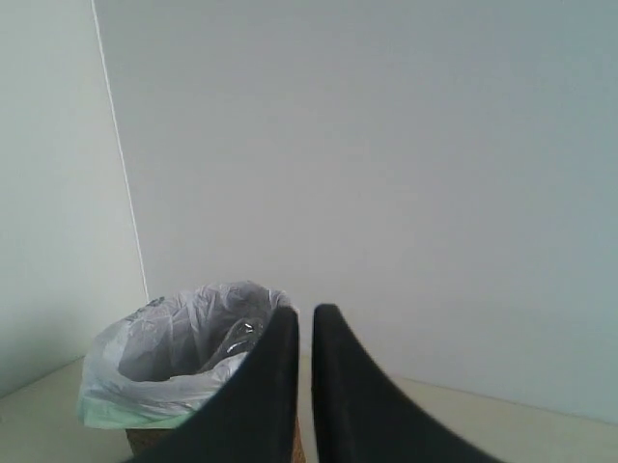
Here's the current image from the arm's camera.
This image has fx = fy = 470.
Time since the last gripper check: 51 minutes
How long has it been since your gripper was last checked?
51 minutes
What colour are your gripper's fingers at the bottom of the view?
They are black.
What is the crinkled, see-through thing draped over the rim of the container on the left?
It is a plastic bag, used as a liner.
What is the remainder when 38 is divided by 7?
The remainder is 3.
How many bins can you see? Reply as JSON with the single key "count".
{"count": 1}
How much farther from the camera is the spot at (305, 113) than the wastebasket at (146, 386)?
36 centimeters.
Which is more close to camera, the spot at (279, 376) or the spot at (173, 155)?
The spot at (279, 376).
